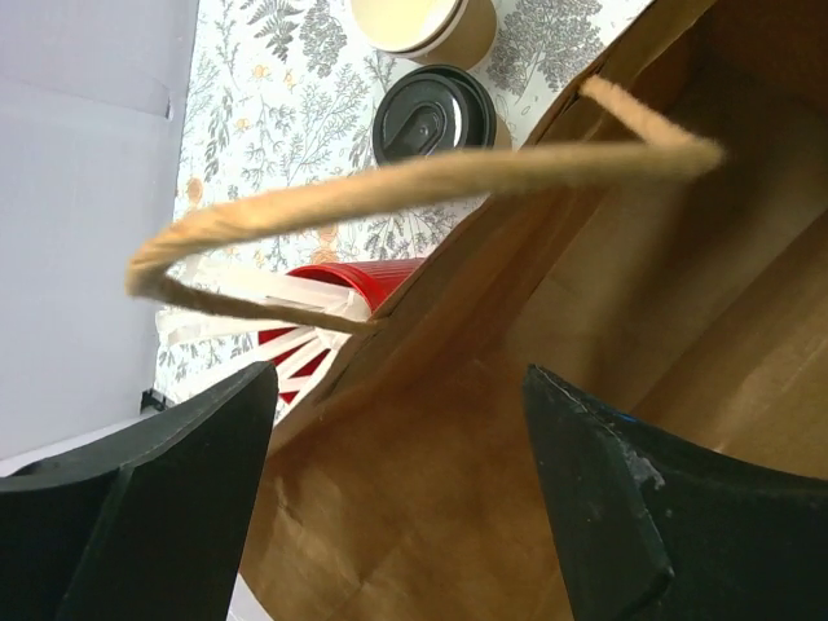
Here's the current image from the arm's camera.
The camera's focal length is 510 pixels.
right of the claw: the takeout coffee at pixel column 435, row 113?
yep
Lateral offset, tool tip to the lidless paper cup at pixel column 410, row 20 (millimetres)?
4 mm to the right
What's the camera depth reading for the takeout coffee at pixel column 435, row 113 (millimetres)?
329 mm
